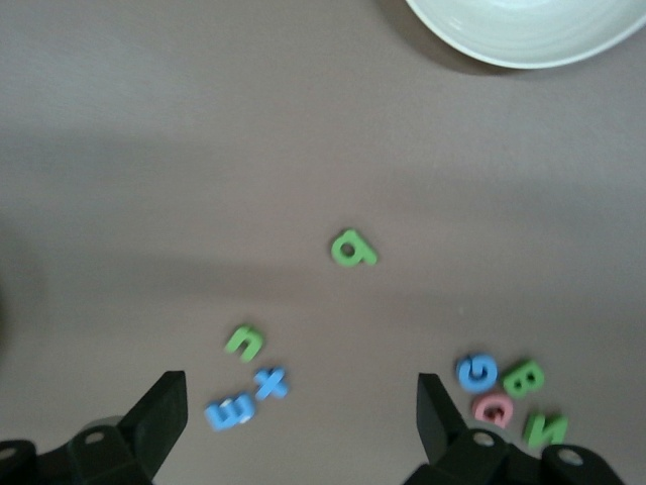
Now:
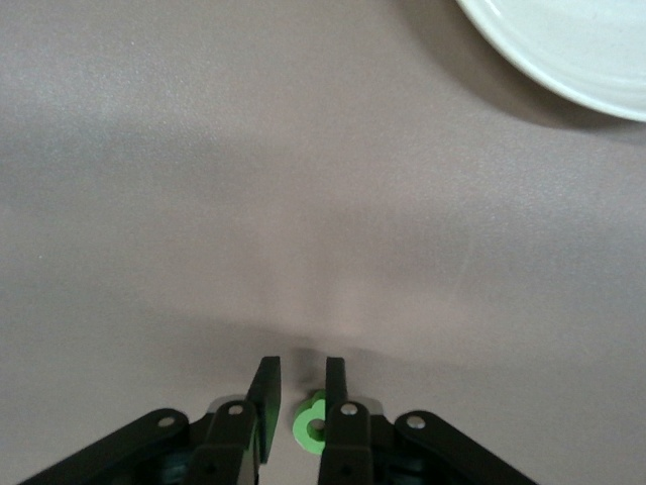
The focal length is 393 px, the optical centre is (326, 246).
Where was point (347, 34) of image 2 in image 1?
[353, 31]
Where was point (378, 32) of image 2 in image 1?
[371, 28]
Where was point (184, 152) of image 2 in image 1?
[262, 112]
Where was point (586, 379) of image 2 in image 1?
[514, 228]
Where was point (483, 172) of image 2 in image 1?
[440, 106]
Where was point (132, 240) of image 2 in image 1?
[235, 169]
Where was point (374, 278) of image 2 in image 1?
[381, 177]
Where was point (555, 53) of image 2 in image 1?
[473, 32]
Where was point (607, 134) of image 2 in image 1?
[511, 76]
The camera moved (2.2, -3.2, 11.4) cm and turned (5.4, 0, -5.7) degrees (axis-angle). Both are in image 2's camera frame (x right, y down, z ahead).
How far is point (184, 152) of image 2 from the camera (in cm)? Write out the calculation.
In image 1: (262, 112)
Lens distortion: small
Without the rotation = (262, 112) rotated by (-5.4, 0, 5.7) degrees = (275, 147)
Shift in x = 275 − 184 = 91 px
Pixels from centre = 275 − 326 = -51 px
Depth = (focal length × move right − pixels from centre × move ahead) ÷ shift = (393 × 2.2 − (-51) × 11.4) ÷ 91 = (864.6 − (-581.4)) ÷ 91 = 1446 ÷ 91 = 15.9 cm
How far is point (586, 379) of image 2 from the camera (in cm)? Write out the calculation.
In image 1: (514, 228)
Lens distortion: small
Without the rotation = (514, 228) rotated by (-5.4, 0, 5.7) degrees = (513, 284)
Shift in y = 284 − 379 = -95 px
Pixels from centre = 284 − 246 = 38 px
Depth = (focal length × move down − pixels from centre × move ahead) ÷ shift = (393 × (-3.2) − 38 × 11.4) ÷ (-95) = (-1257.6 − 433.2) ÷ (-95) = -1690.8 ÷ (-95) = 17.8 cm
